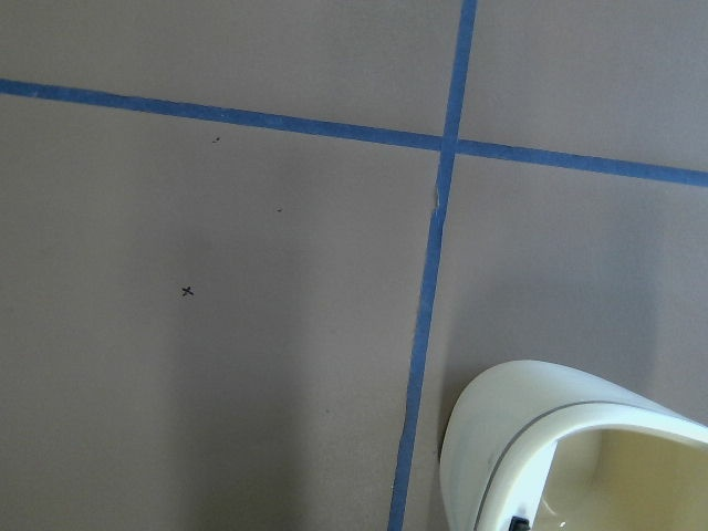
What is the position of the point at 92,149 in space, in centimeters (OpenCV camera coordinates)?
(-18.3, -7.9, 35.5)

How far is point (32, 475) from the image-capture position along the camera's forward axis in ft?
1.193

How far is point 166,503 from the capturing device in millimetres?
365

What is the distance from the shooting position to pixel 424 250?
0.358 meters

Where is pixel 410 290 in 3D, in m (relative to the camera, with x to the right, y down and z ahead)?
(0.039, 0.019, 0.359)

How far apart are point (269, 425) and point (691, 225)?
0.330m

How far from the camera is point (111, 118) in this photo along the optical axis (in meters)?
0.355

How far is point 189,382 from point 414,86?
26.0 cm

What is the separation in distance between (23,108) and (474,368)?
364mm

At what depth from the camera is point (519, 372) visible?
32.3cm

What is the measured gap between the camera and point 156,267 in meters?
0.359

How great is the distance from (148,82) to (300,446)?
276 mm

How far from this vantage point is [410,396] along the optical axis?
1.190 feet

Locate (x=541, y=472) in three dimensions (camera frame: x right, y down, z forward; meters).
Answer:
(0.084, 0.094, 0.230)

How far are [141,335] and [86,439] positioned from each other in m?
0.084

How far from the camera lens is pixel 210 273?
1.178 ft

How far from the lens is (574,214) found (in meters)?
0.358

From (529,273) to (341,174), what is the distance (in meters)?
0.149
